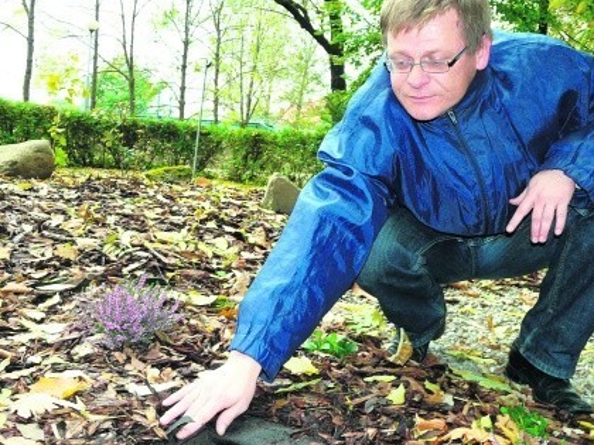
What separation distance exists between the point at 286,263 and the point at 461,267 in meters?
1.05

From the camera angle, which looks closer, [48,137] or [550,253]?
[550,253]

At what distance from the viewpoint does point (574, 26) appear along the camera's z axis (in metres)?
16.1

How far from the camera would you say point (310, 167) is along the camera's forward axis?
11.2 metres

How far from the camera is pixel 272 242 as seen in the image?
459 centimetres

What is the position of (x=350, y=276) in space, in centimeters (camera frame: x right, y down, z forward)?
(16, 16, 185)

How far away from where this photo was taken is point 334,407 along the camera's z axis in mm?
1995

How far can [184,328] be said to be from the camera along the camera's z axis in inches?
102

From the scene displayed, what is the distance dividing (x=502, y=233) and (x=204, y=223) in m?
2.89

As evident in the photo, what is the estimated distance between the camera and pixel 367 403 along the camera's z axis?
204 cm

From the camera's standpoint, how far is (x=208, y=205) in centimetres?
584

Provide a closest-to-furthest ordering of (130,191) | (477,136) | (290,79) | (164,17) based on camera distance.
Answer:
(477,136)
(130,191)
(164,17)
(290,79)

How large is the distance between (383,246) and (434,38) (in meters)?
0.78

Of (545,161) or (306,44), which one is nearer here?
(545,161)

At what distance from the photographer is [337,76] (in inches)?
637

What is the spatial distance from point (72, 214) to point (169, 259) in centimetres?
148

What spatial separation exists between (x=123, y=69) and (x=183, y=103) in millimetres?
10241

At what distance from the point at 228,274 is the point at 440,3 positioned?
211cm

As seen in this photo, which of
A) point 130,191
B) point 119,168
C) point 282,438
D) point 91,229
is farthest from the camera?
point 119,168

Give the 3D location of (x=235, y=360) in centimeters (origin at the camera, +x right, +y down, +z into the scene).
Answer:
(-17, 38, 164)

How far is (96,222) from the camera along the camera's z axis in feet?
14.8

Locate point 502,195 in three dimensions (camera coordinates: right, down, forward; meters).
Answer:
(0.75, -0.10, 2.21)

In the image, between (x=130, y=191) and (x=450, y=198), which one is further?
(x=130, y=191)
